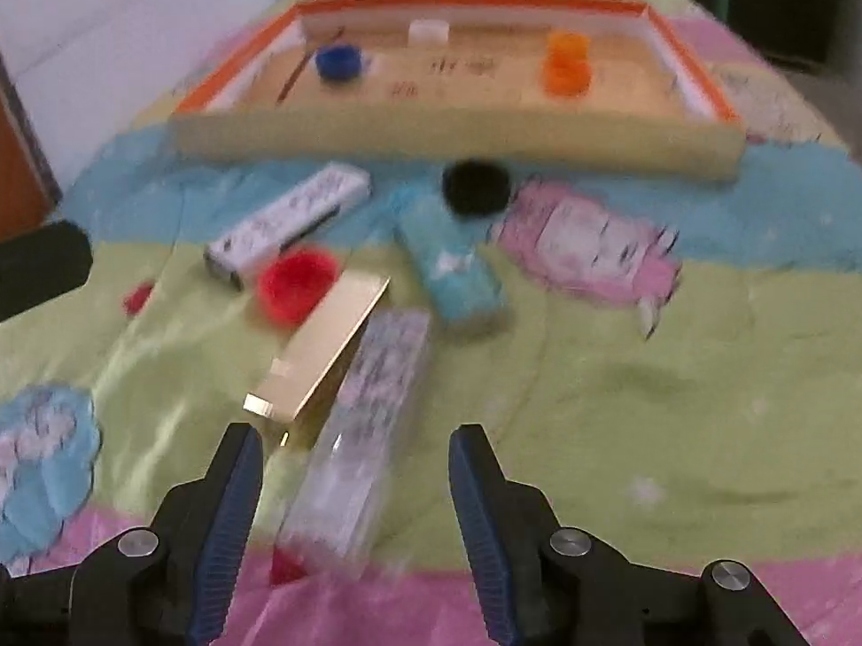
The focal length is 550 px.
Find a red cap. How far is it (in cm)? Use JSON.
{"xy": [292, 284], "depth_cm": 20.7}
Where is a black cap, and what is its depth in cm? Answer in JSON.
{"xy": [474, 185], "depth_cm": 22.6}
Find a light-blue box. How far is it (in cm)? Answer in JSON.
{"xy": [451, 255], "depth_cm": 19.5}
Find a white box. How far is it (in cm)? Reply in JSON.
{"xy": [288, 222], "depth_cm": 22.5}
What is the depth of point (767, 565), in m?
0.104
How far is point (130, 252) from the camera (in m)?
0.242
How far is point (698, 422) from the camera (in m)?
0.141
